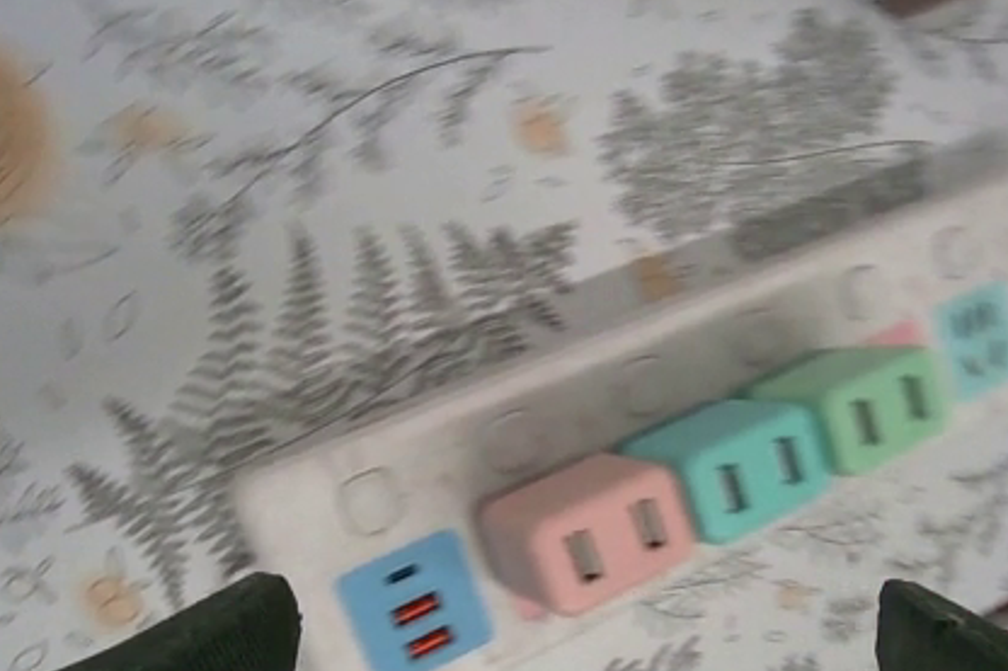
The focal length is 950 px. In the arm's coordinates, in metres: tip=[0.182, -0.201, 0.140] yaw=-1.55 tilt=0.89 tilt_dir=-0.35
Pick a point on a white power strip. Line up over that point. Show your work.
White power strip: pixel (333, 505)
Where the gripper would land: (418, 528)
Error right in the picture ≈ -0.022 m
Error up in the picture ≈ 0.007 m
Picture right, in the arm's axes = (cos(yaw), sin(yaw)) = (cos(-1.55), sin(-1.55)) = (0.021, -1.000)
Picture up, in the arm's axes = (-sin(yaw), cos(yaw)) = (1.000, 0.021)
Move = error right · picture right + error up · picture up = -0.022 · (0.021, -1.000) + 0.007 · (1.000, 0.021) = (0.007, 0.022) m
Goal = tip + move = (0.182, -0.201) + (0.007, 0.022) = (0.189, -0.179) m
Distance to move = √(0.007² + 0.022²) = 0.023 m
Lined up already (within 0.02 m)? 0.023 ≥ 0.02, so no
